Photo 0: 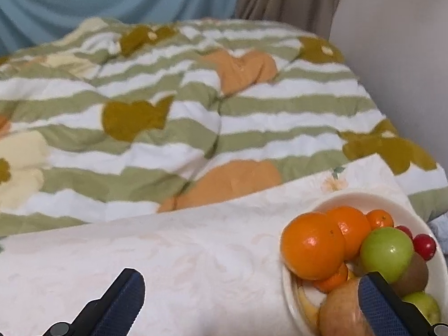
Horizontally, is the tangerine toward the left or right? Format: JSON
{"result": "right"}
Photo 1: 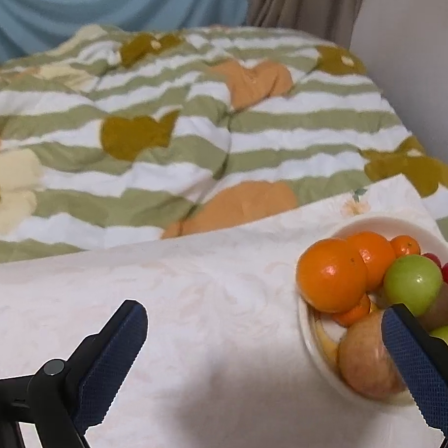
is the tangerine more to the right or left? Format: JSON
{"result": "right"}
